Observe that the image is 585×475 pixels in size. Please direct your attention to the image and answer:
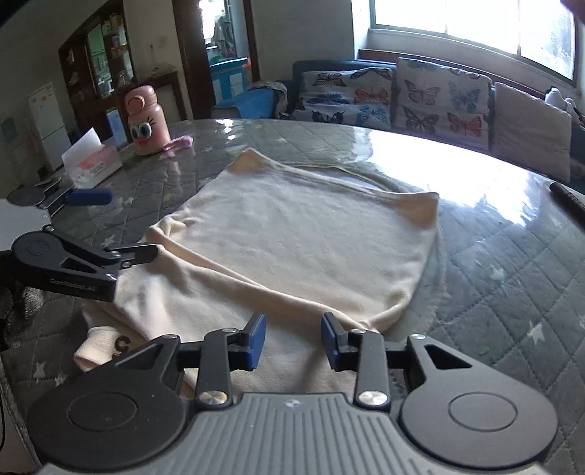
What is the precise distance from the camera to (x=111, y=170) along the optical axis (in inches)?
18.13

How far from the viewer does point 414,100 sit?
1312 mm

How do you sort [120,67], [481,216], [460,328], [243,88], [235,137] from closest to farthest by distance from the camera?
1. [460,328]
2. [481,216]
3. [235,137]
4. [120,67]
5. [243,88]

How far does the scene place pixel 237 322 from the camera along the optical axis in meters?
0.187

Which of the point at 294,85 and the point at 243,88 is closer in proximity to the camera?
the point at 294,85

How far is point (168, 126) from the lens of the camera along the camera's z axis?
664mm

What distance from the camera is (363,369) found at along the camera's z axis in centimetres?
6.9

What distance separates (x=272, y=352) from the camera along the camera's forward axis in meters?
0.167

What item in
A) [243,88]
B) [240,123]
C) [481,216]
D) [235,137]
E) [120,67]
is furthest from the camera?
[243,88]

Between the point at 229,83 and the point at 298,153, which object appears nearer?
the point at 298,153

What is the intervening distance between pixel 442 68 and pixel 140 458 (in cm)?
181.4

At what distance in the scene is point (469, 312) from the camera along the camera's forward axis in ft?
0.614

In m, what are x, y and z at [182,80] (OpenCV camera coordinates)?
(-1.097, -1.729, 2.149)

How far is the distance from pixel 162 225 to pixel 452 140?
5.249ft

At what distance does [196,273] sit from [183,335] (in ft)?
0.206

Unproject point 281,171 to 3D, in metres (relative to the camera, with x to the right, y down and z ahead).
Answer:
(-0.016, -0.115, 0.371)

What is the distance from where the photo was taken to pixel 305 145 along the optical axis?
0.440 metres

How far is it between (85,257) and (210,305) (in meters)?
0.106

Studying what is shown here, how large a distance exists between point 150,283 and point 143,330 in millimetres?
53

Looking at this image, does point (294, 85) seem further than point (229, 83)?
No

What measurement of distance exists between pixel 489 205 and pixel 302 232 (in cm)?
25.8

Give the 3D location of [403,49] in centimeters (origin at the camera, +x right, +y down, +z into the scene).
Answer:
(95.3, -175.2, 169.9)

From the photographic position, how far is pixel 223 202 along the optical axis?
1.080 feet
